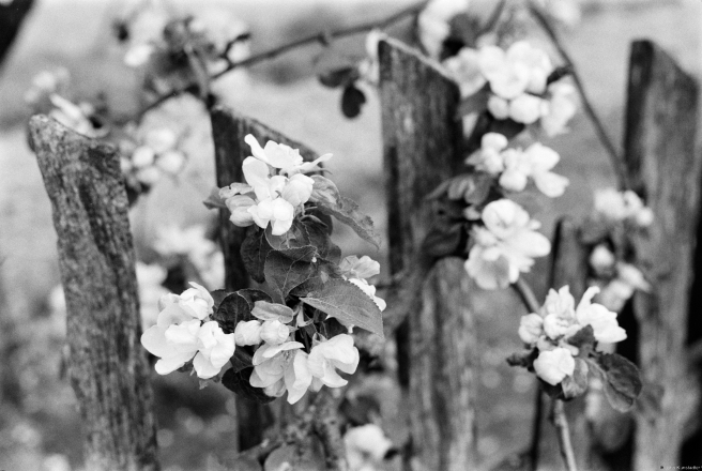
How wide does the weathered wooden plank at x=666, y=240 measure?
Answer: 7.2 cm
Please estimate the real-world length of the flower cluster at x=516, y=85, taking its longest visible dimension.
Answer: 11.0 cm
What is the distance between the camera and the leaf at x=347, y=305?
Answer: 64.8 cm
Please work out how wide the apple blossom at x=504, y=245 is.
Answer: 5.2 cm
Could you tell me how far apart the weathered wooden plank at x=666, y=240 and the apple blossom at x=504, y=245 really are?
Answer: 50.8 cm
